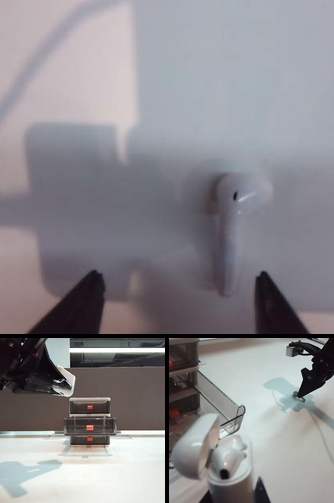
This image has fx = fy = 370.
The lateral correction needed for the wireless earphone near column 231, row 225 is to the right.
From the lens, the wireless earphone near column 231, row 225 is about 12.4 centimeters away.
